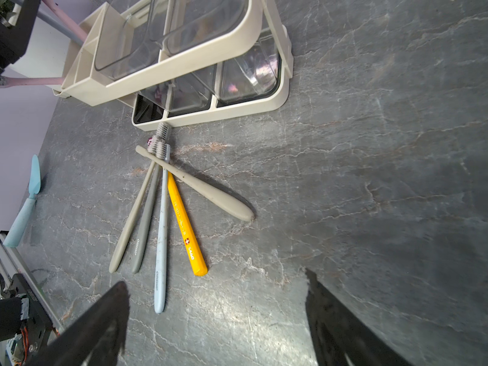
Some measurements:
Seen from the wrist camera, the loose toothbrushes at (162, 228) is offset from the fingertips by 64 millimeters left.
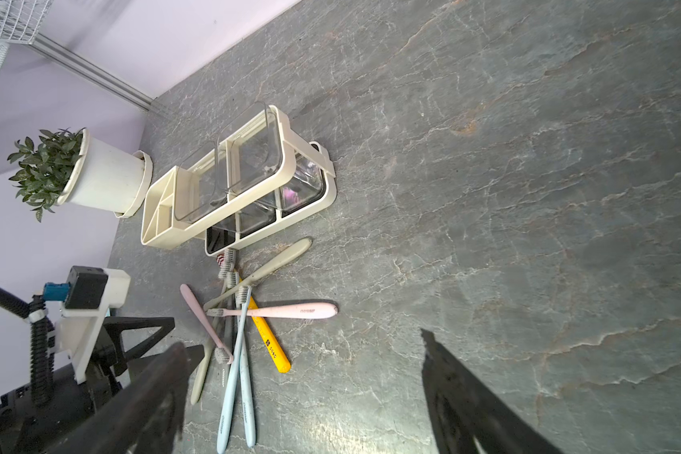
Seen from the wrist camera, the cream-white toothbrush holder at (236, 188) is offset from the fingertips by 71 millimeters left.
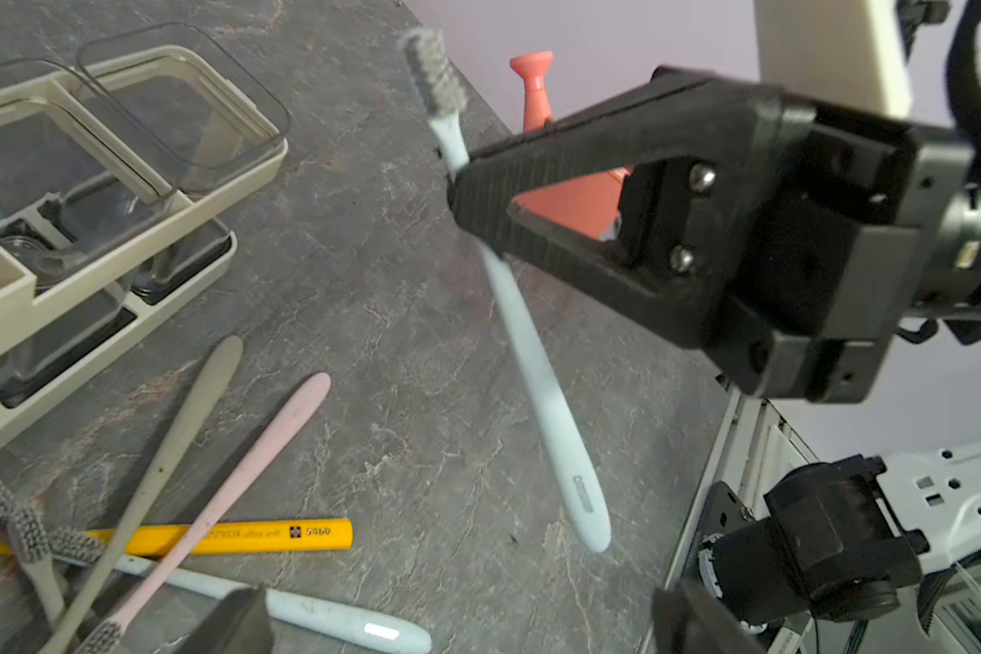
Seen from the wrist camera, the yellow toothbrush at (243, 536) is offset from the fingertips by 99 millimeters left.
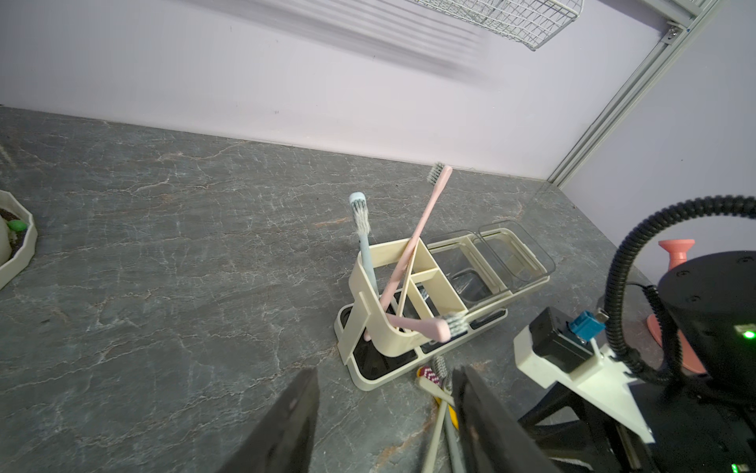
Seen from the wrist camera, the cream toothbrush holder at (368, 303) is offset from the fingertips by 10 millimeters left.
